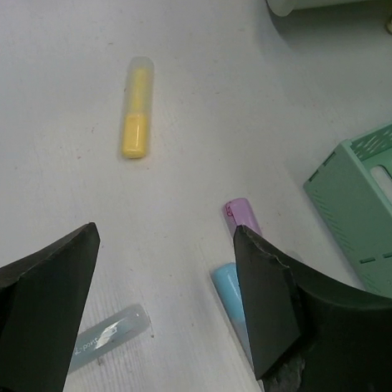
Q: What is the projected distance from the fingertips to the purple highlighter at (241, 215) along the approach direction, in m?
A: Roughly 0.088 meters ahead of the tips.
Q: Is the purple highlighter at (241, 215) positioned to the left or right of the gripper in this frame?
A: Confirmed: right.
